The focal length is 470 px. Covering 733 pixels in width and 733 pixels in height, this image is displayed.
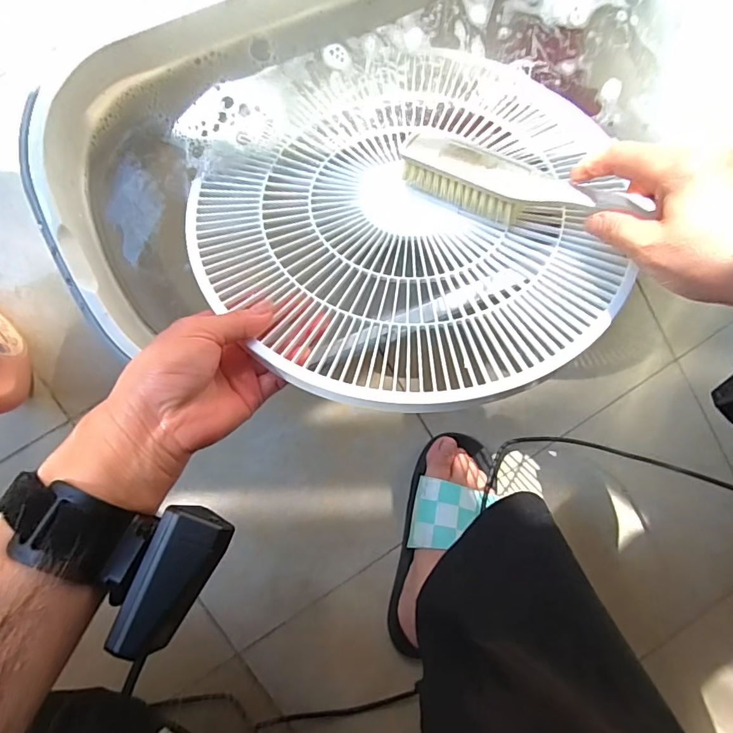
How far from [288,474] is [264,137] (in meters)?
0.32

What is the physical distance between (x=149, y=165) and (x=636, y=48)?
410mm

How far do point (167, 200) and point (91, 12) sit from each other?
9.91 inches

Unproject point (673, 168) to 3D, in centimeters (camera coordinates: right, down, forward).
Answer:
(14.9, -9.7, 23.1)

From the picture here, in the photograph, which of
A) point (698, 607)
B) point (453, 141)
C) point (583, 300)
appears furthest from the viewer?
point (698, 607)

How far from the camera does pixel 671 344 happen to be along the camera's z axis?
55.4 centimetres

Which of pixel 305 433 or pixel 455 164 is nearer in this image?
pixel 455 164

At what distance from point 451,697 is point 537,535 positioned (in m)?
0.12

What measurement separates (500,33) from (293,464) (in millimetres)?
434

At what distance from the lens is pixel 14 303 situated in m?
0.45

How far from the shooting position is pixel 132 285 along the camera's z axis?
35.6cm

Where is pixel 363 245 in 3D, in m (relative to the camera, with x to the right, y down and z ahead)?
(-0.002, -0.084, 0.328)

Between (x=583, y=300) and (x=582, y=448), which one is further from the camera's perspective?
(x=582, y=448)

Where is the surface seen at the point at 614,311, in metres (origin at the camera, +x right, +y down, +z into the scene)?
(0.155, -0.035, 0.296)

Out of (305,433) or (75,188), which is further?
(305,433)

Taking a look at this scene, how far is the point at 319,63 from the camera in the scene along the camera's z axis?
1.187 ft

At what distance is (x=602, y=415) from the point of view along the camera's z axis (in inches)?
21.65

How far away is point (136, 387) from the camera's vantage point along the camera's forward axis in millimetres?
245

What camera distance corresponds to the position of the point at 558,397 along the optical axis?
1.749ft

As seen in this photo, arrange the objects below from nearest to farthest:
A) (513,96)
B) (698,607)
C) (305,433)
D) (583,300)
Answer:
(583,300), (513,96), (305,433), (698,607)

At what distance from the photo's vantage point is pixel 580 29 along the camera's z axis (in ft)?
1.28

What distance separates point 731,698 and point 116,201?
0.89 meters

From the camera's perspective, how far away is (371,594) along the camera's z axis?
0.53m
